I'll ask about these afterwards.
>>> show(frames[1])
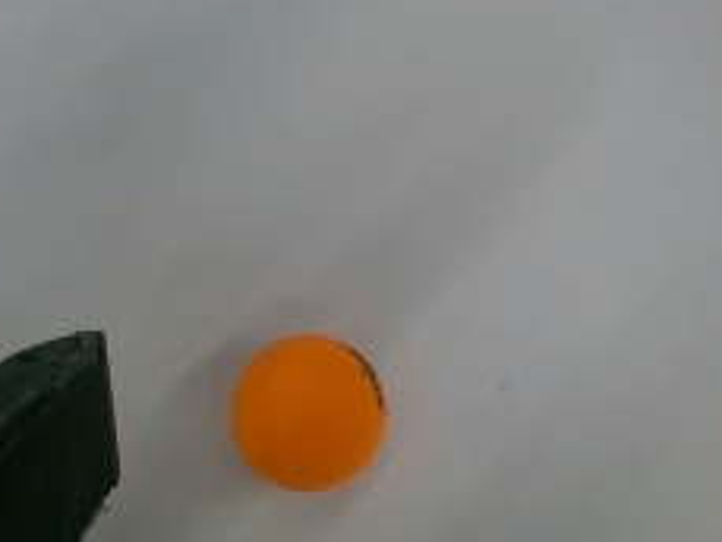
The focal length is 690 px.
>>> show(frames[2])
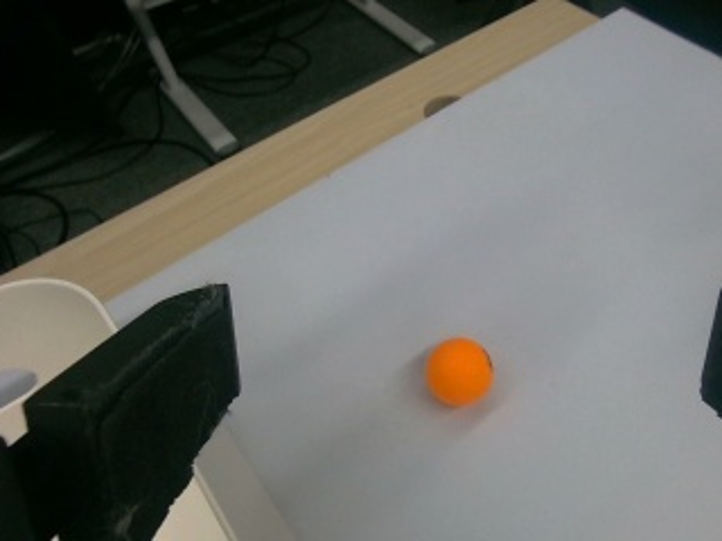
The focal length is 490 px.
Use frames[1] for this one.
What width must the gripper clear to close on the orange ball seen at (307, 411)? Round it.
4cm
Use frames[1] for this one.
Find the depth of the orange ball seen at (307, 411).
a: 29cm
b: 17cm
b
